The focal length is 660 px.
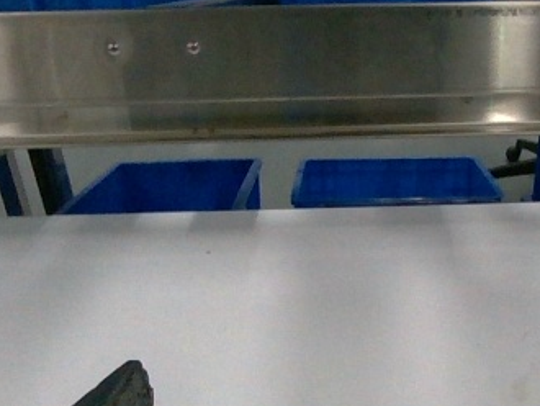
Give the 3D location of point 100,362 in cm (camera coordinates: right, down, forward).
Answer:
(-10.5, 10.1, 43.4)

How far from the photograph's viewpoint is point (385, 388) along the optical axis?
1.250 feet

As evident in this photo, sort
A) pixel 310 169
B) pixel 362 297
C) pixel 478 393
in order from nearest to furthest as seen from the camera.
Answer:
pixel 478 393
pixel 362 297
pixel 310 169

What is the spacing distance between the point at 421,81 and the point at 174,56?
0.182 meters

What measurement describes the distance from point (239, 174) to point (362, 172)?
273 millimetres

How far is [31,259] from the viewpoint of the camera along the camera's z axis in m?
0.557

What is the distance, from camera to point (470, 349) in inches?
15.94

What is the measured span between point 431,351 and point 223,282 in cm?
16.8

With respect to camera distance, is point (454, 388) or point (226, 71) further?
point (226, 71)

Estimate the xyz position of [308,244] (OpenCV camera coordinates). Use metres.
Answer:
(0.032, 0.034, 0.541)

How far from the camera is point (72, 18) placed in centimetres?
49.8

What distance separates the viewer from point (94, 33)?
501 millimetres

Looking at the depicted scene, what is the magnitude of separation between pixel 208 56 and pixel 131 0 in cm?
15.5

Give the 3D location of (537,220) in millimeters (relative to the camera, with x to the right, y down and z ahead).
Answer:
(230, 14, 544)

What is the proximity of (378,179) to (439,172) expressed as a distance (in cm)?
13.9

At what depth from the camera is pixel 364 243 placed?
53.6 centimetres

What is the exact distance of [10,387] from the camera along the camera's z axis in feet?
1.384

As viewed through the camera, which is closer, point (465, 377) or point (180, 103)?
point (465, 377)

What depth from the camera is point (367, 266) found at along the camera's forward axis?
1.656 ft

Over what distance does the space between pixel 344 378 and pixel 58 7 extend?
0.335m

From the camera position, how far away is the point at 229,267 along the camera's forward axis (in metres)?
0.520

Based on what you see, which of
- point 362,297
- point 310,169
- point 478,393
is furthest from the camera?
point 310,169

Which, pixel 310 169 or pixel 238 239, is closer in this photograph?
pixel 238 239
